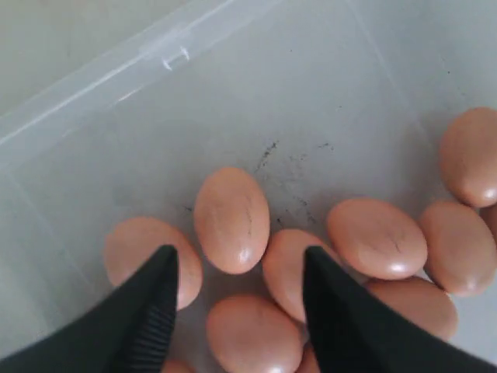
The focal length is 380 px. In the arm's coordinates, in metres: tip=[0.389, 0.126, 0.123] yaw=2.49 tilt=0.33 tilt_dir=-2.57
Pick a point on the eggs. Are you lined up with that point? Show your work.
Eggs: at (232, 221)
Spot straight below the gripper: (226, 225)
Offset right in the picture ≈ 0.003 m
Offset up in the picture ≈ 0.001 m
Picture right, in the arm's axes = (cos(yaw), sin(yaw)) = (cos(2.49), sin(2.49)) = (-0.795, 0.606)
Picture up, in the arm's axes = (-sin(yaw), cos(yaw)) = (-0.606, -0.795)
Move = offset right · picture right + offset up · picture up = 0.003 · (-0.795, 0.606) + 0.001 · (-0.606, -0.795) = (-0.003, 0.001) m
Target = tip + move = (0.389, 0.126) + (-0.003, 0.001) = (0.386, 0.127) m
Length of the move = √((-0.003)² + 0.001²) = 0.003 m
Lined up (within 0.02 m)? 0.003 < 0.02, so yes
